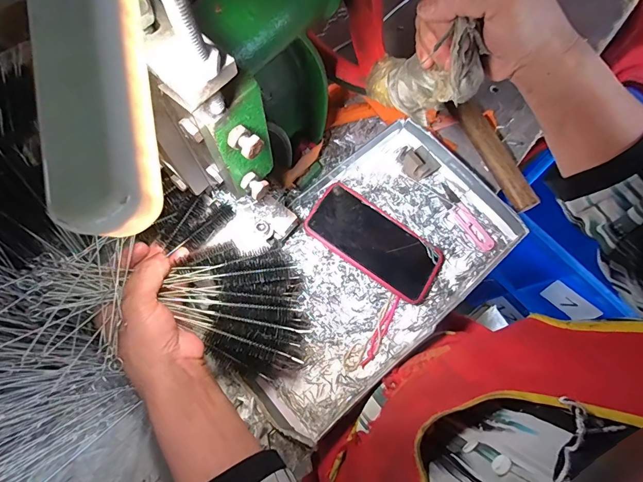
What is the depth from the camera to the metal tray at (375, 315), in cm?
43.7
